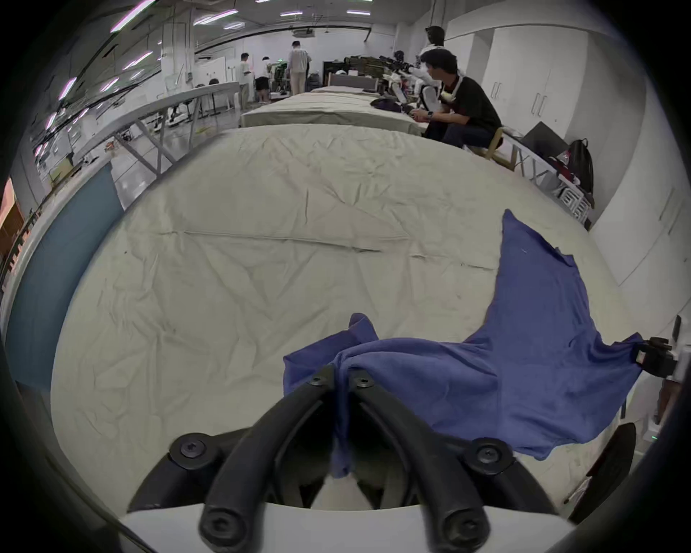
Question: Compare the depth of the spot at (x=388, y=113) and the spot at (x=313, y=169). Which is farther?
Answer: The spot at (x=388, y=113) is the farther one.

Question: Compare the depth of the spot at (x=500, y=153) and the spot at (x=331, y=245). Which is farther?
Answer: The spot at (x=500, y=153) is the farther one.

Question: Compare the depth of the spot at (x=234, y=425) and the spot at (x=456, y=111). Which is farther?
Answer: The spot at (x=456, y=111) is the farther one.

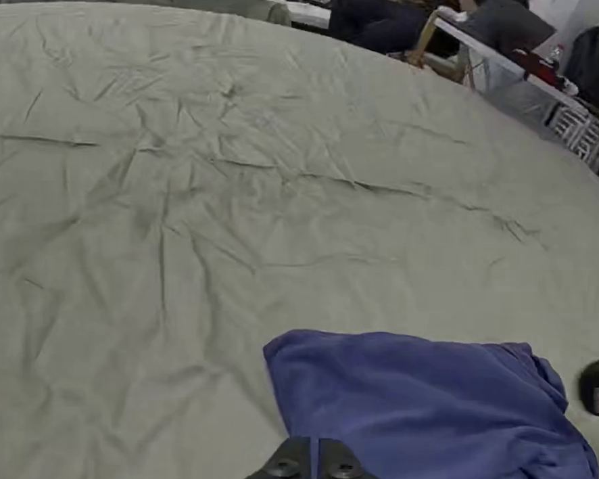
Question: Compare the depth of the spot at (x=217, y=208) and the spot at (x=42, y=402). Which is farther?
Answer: The spot at (x=217, y=208) is the farther one.

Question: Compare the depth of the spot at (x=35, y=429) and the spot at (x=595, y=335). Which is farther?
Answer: The spot at (x=595, y=335) is the farther one.

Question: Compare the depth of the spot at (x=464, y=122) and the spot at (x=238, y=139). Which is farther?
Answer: The spot at (x=464, y=122) is the farther one.

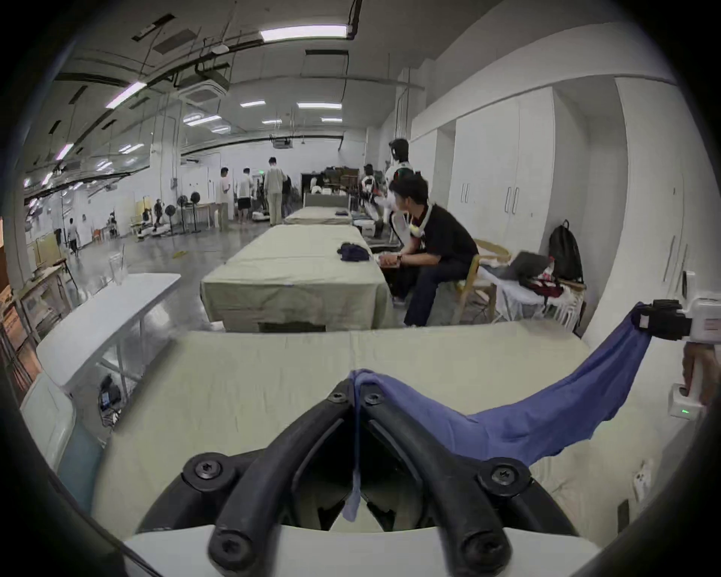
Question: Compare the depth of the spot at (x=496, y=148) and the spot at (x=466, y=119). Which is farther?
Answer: The spot at (x=466, y=119) is the farther one.

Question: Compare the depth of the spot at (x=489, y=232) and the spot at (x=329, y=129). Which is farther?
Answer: The spot at (x=329, y=129) is the farther one.

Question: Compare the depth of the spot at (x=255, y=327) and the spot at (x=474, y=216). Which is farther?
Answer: The spot at (x=474, y=216) is the farther one.

